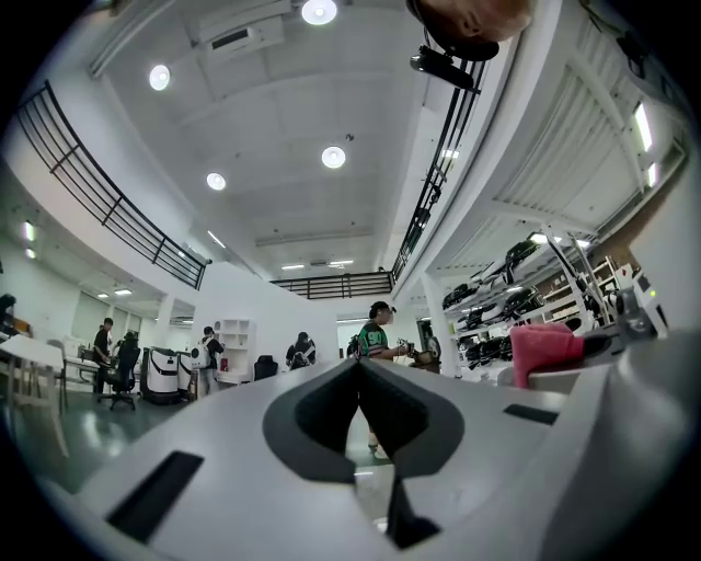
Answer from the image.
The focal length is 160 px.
The camera is separated from the point at (455, 197) by 5.8 ft.
The estimated depth of the point at (229, 258) from the camera is 17.5 ft.
The depth offset of the point at (259, 264) relative to the point at (321, 332) is 9.2 ft.
The distance between the lens and the point at (249, 227) is 18.5 ft.
From where the picture was taken, the point at (495, 306) is about 5.0 ft away.
From the viewpoint of this photo, the point at (359, 295) is 18.4 ft away.
